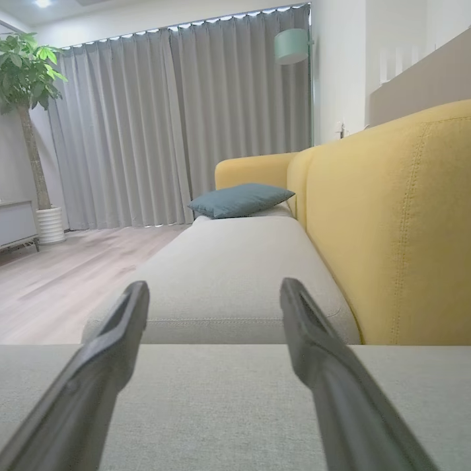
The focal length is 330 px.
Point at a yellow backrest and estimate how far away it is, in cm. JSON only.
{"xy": [458, 200], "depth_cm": 44.3}
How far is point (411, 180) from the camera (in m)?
0.468
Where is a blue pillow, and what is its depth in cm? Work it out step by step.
Location: (246, 199)
Edge pixels: (196, 211), (287, 190)
Size in pixels = sqrt((287 - 196)^2 + (211 - 190)^2) = 93 px
Real size: about 51.6 cm
Depth = focal length * real size / size in pixels = 330 * 51.6 / 93 = 183.1 cm
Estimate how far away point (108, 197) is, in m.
3.997
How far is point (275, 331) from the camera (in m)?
0.597
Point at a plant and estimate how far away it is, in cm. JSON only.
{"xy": [17, 74], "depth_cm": 291.7}
